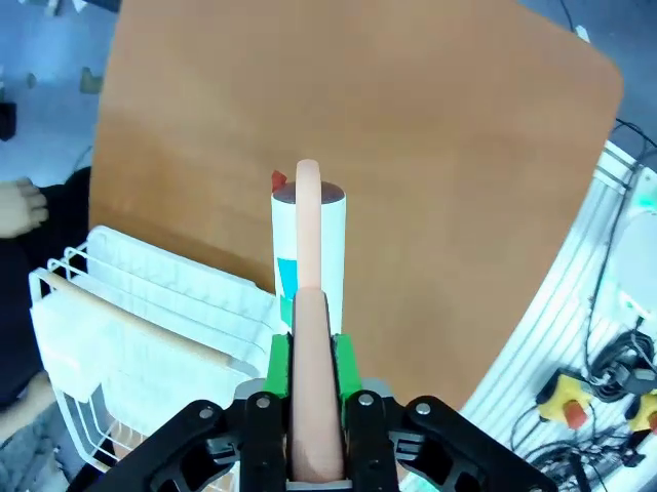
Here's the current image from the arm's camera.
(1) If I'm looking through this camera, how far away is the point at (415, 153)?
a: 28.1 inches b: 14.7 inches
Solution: b
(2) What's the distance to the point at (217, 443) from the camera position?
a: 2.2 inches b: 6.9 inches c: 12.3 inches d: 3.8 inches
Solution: d
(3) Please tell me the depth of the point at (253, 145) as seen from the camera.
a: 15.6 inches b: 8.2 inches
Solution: a
